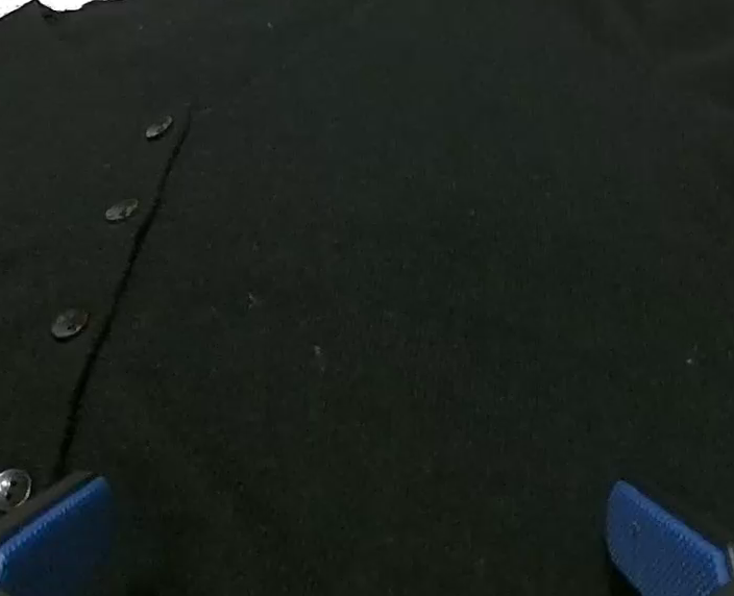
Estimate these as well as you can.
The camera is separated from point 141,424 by 0.20 m.
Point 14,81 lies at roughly 0.37 m from the camera.
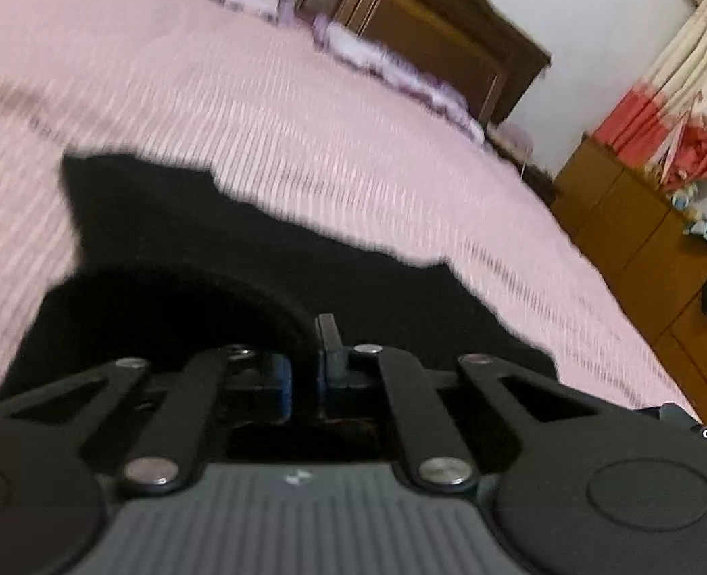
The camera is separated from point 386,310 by 0.43 m.
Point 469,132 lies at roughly 1.74 m from the camera.
